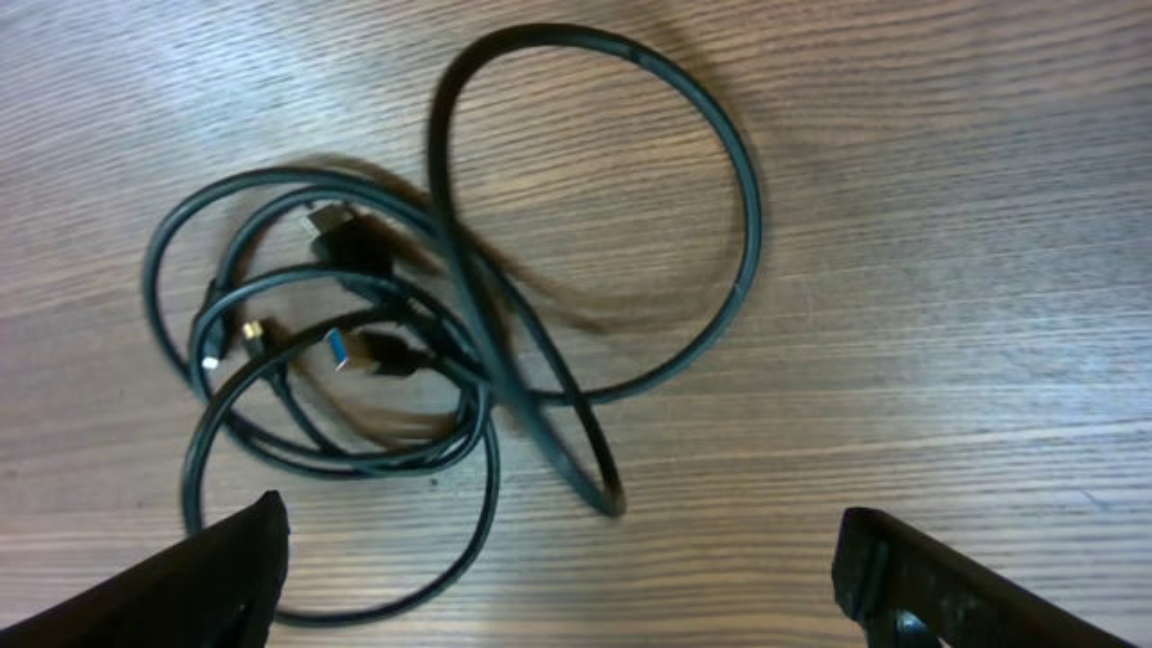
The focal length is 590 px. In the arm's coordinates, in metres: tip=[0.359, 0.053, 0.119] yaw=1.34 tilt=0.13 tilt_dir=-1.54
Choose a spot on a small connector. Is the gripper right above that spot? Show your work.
Small connector: at (373, 351)
Where the gripper would land: (618, 258)
Offset right in the picture ~ -0.095 m
Offset up in the picture ~ -0.039 m
Picture right, in the arm's axes = (cos(yaw), sin(yaw)) = (cos(1.34), sin(1.34)) = (0.229, 0.973)
Picture up, in the arm's axes = (-sin(yaw), cos(yaw)) = (-0.973, 0.229)
Move = offset right * picture right + offset up * picture up = -0.095 * (0.229, 0.973) + (-0.039) * (-0.973, 0.229) = (0.016, -0.101) m
New position = tip + move = (0.359, 0.053) + (0.016, -0.101) = (0.375, -0.048) m
Distance to move = sqrt(0.016**2 + (-0.101)**2) = 0.102 m
Lined up (within 0.02 m)? 0.102 >= 0.02, so no
